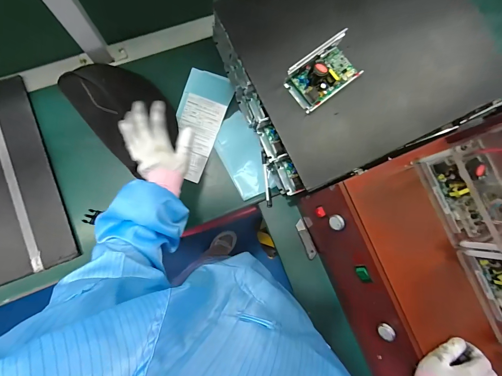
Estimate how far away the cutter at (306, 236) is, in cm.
57.8
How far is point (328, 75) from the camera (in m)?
0.44
